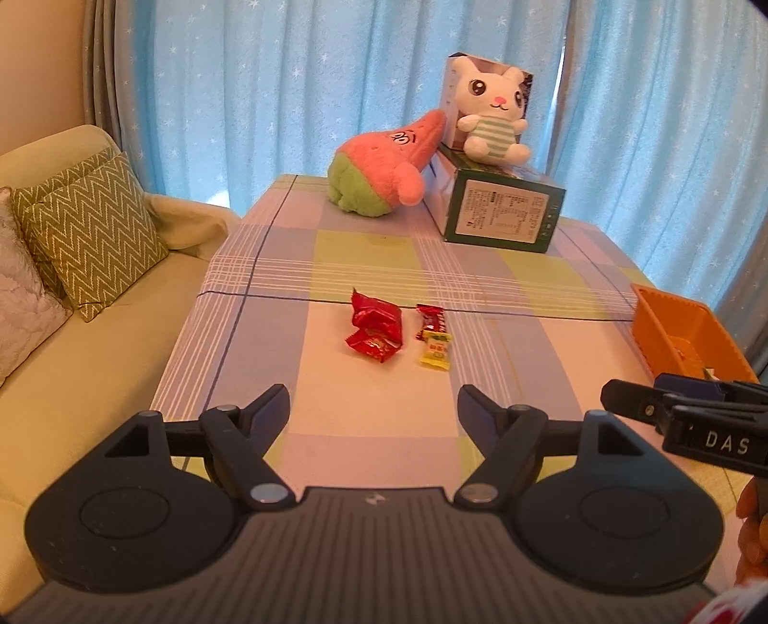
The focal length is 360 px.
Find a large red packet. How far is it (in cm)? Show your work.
Location: (377, 315)
Edges: (363, 355), (384, 301)
Apparent size = sqrt((384 - 363)^2 + (355 - 301)^2) = 58 px
Physical size: about 6.1 cm
Distance from the camera = focal length * physical size / apparent size = 360 * 6.1 / 58 = 37.9 cm
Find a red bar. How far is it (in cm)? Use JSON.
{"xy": [432, 321], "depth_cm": 39.1}
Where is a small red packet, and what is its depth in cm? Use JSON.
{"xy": [373, 346], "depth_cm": 34.7}
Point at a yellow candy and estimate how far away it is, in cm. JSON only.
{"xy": [437, 351], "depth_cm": 36.1}
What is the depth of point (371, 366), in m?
0.349
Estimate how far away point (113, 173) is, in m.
0.793
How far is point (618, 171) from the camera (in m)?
0.731
